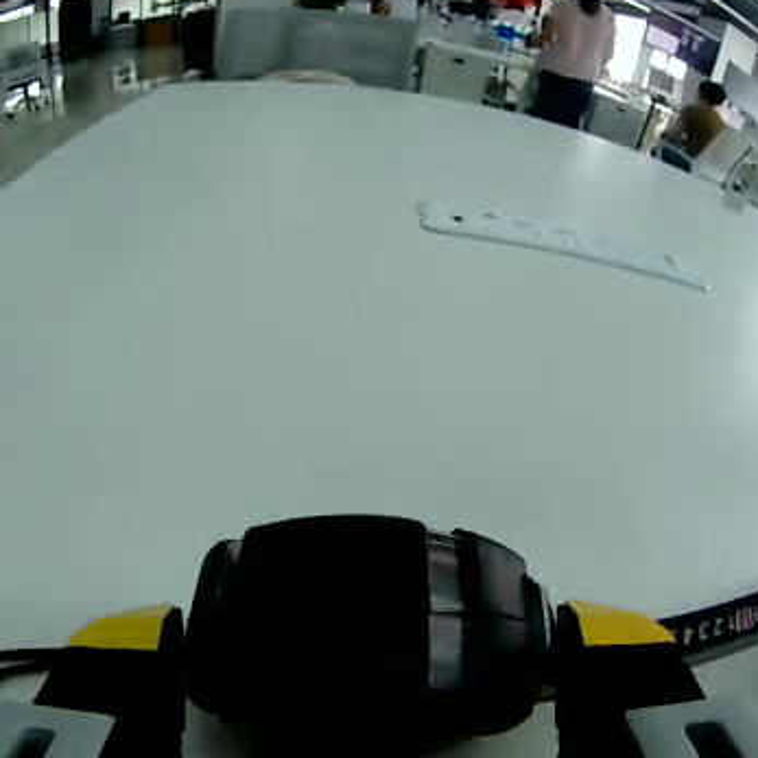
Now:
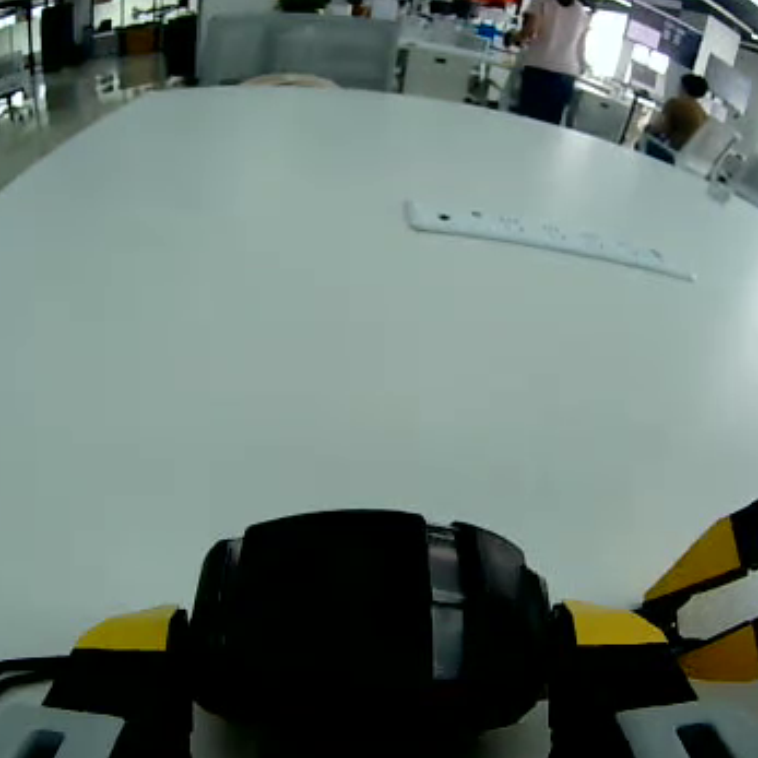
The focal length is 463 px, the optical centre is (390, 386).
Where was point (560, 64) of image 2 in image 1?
[579, 71]
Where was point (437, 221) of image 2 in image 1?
[451, 222]
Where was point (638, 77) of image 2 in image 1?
[656, 83]
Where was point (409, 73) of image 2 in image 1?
[427, 72]
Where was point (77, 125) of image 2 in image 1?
[93, 116]
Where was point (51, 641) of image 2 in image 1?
[50, 629]
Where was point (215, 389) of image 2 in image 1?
[223, 385]
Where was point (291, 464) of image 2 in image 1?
[297, 462]
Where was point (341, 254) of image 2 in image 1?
[354, 253]
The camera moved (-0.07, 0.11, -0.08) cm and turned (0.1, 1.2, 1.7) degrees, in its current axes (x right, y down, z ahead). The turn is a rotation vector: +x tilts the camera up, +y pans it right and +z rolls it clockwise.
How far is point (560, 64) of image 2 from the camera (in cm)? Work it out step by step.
Match in image 1: (579, 71)
Lens distortion: too large to triangulate
Depth by eye ≈ 234.3 cm
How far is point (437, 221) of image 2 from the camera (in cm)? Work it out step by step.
Match in image 1: (451, 222)
Lens distortion: too large to triangulate
Depth by eye ≈ 36.1 cm
